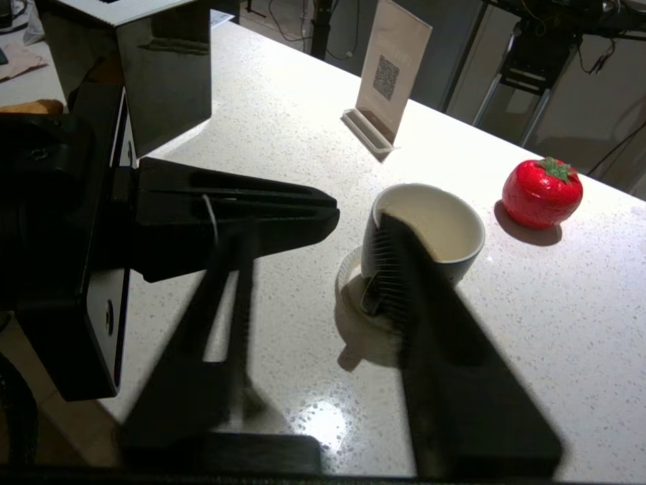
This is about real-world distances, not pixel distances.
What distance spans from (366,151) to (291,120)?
0.117 m

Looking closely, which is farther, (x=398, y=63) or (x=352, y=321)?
(x=398, y=63)

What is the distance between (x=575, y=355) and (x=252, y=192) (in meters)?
0.369

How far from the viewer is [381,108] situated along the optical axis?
59.5 centimetres

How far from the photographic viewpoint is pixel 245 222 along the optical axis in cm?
15.5

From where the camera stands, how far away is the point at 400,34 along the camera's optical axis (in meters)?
0.521

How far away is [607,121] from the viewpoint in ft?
5.169

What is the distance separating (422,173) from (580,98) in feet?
4.345

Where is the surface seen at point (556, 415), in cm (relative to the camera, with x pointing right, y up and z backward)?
(18.6, -13.9, -36.1)

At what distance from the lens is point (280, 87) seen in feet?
2.201

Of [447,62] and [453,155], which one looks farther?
[447,62]

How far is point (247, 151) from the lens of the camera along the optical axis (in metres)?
0.547

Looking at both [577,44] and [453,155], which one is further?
[577,44]

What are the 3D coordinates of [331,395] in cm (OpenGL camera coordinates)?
(0.6, -12.1, -34.5)

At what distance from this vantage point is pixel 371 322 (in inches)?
15.73

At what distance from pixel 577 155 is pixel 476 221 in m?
1.573

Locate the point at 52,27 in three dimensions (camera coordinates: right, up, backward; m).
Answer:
(-0.300, 0.239, -0.453)

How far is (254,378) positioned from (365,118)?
421 millimetres

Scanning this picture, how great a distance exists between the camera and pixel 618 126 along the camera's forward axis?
1563 mm

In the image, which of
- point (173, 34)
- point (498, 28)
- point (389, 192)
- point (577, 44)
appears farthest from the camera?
point (498, 28)

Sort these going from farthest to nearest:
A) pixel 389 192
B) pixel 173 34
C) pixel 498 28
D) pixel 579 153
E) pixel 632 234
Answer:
pixel 579 153
pixel 498 28
pixel 632 234
pixel 173 34
pixel 389 192

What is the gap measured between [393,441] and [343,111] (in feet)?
1.545

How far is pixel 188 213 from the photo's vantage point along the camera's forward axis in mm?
146
